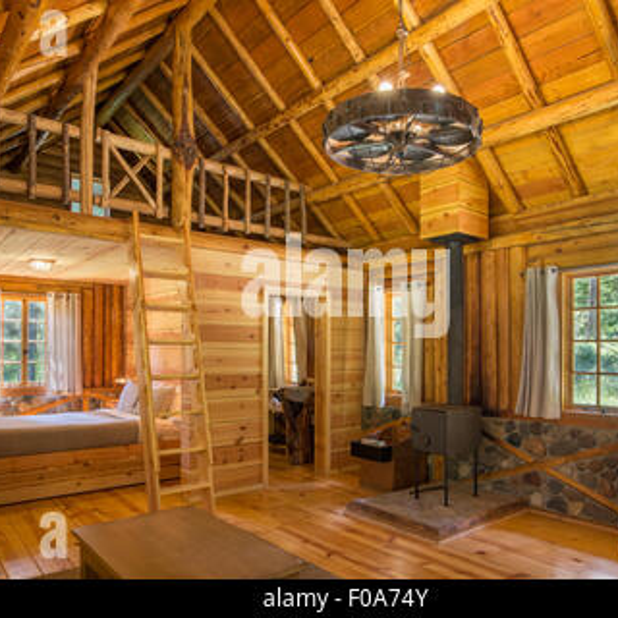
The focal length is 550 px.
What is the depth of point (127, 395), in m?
6.480
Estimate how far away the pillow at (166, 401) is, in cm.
613.7
